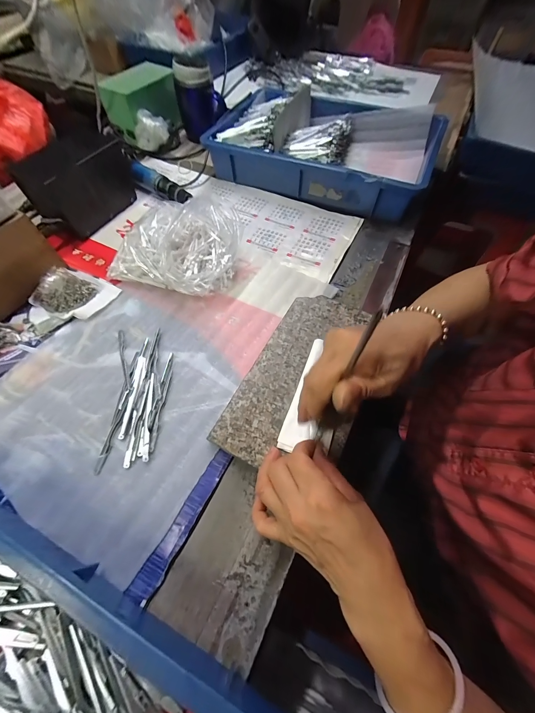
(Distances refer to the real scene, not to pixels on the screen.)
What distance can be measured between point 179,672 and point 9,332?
45.7 cm

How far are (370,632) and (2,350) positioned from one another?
0.534 meters

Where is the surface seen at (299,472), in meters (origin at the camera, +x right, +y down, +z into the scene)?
(0.027, 0.098, 0.221)

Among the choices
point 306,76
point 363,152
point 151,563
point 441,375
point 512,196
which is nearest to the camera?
point 151,563

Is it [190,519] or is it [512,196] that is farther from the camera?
[512,196]

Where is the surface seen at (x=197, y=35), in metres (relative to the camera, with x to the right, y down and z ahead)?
(-0.267, -1.230, 1.013)

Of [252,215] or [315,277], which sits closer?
[315,277]

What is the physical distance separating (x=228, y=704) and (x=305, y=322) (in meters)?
0.333

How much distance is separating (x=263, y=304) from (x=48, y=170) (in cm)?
41.0

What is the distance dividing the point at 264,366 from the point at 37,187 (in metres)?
0.477

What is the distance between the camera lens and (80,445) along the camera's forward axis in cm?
31.5

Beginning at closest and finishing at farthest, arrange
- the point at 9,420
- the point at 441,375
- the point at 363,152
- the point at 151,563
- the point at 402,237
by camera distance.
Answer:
the point at 151,563
the point at 9,420
the point at 441,375
the point at 402,237
the point at 363,152

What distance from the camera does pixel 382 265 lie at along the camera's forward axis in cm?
44.2

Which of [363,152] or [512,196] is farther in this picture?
[512,196]

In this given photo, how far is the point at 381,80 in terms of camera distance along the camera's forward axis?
0.860 m

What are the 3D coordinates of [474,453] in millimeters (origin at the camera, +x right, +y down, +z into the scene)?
(209, 98, 268)

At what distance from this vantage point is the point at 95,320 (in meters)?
0.400

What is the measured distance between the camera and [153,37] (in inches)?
33.95

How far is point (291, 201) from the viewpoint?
53.9 cm

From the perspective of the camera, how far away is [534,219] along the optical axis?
2.570 ft

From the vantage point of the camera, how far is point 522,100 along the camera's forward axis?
76.5cm

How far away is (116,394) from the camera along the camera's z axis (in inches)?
13.65

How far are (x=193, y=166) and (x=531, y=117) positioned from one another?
3.291ft
